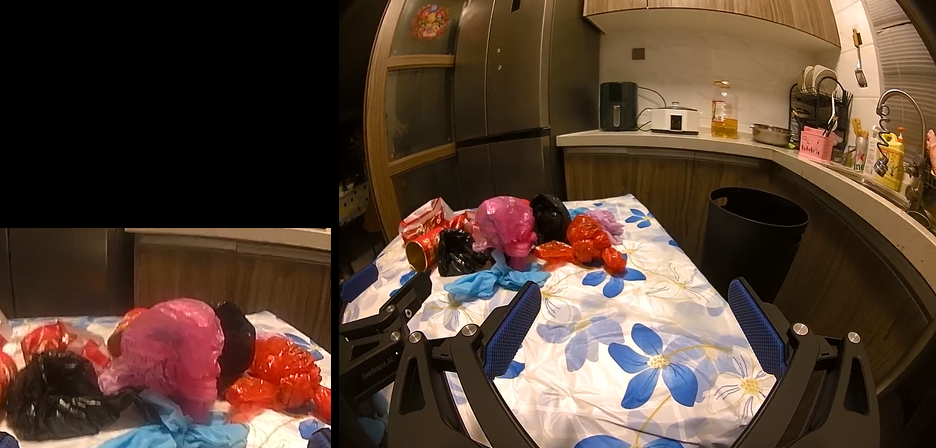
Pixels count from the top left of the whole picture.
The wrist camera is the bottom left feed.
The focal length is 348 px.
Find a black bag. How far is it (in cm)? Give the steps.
Position in the image: (62, 395)
Edge pixels: (72, 352), (82, 436)
Apparent size = sqrt((82 - 72)**2 + (436 - 352)**2) = 85 px
Real size ~ 7.4 cm
Depth = focal length * real size / apparent size = 348 * 7.4 / 85 = 30.3 cm
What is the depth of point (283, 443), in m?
0.30
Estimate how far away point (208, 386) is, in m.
0.30
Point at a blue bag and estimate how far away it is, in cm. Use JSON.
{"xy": [152, 447], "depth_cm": 26.0}
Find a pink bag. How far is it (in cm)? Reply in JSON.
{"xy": [173, 345], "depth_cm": 28.1}
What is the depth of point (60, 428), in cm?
28.1
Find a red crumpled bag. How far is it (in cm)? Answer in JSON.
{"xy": [282, 377], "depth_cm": 33.6}
